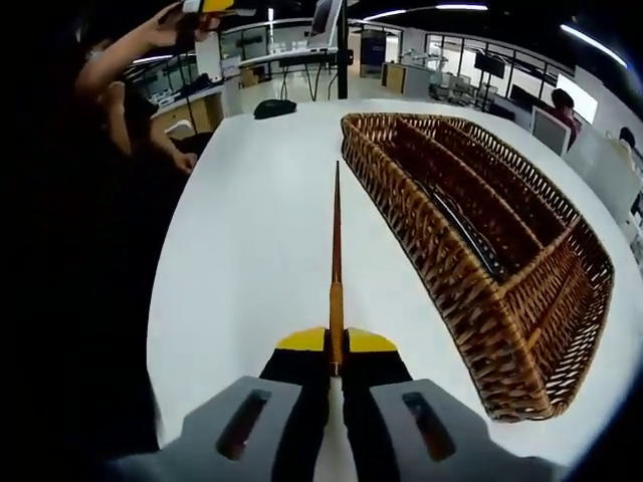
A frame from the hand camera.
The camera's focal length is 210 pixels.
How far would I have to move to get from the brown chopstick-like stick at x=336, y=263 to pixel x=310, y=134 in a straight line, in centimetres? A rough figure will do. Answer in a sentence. The Euclidean distance from the brown chopstick-like stick at x=336, y=263 to pixel x=310, y=134 measures 26 centimetres.
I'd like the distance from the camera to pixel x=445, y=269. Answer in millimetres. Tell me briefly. Along the camera's viewing axis, pixel x=445, y=269 is 119 millimetres out.
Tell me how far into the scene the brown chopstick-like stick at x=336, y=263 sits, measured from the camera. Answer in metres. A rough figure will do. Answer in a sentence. The brown chopstick-like stick at x=336, y=263 appears at a camera distance of 0.15 metres.
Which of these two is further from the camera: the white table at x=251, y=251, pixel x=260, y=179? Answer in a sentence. In this photo, of the white table at x=251, y=251 and pixel x=260, y=179, the more distant one is pixel x=260, y=179.
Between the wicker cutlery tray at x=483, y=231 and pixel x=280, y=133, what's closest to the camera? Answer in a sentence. Of the wicker cutlery tray at x=483, y=231 and pixel x=280, y=133, nearest the camera position is the wicker cutlery tray at x=483, y=231.
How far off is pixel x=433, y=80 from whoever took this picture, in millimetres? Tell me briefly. In camera coordinates, pixel x=433, y=80 has a depth of 3843 millimetres.
